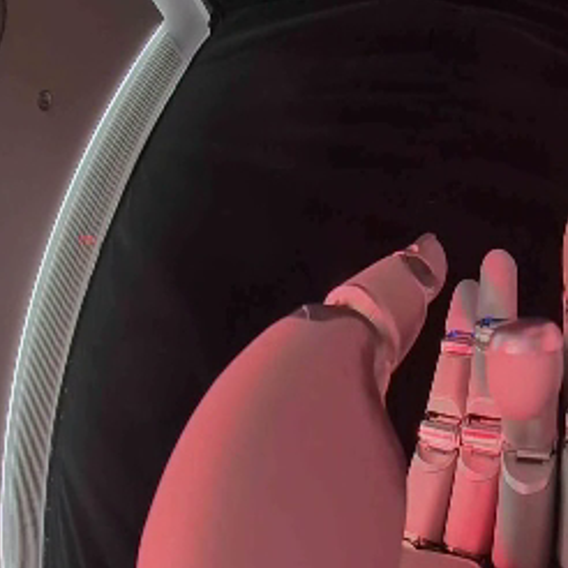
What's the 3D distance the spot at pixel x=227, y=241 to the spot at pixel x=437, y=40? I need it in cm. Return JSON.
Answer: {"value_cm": 80.6}
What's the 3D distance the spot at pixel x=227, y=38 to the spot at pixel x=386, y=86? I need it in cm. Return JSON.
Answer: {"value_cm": 91.9}
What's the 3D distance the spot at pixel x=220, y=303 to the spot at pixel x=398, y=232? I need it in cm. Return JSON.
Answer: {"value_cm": 50.2}
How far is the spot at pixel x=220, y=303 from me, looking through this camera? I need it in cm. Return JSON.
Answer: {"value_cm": 90.3}
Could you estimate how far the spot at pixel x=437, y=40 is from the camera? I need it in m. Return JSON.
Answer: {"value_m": 0.827}
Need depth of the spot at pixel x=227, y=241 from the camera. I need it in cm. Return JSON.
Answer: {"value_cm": 95.9}
